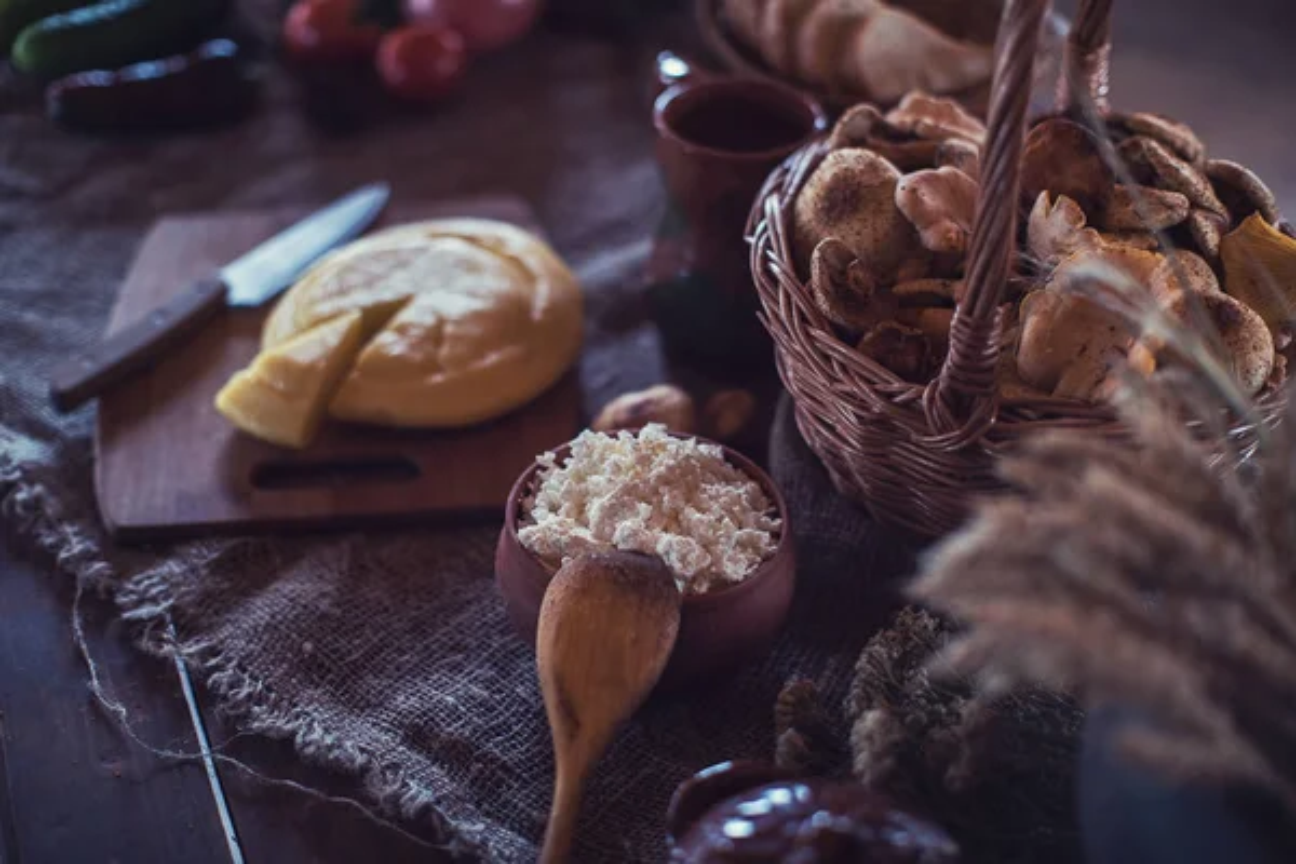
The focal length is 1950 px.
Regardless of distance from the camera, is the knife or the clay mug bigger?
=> In real life, the knife.
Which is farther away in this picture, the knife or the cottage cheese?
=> It would be the knife.
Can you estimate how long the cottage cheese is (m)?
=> Somewhere around 0.102 meters.
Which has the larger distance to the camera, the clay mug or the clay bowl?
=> My answer is the clay mug.
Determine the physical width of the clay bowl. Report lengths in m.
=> Maybe 0.122 meters.
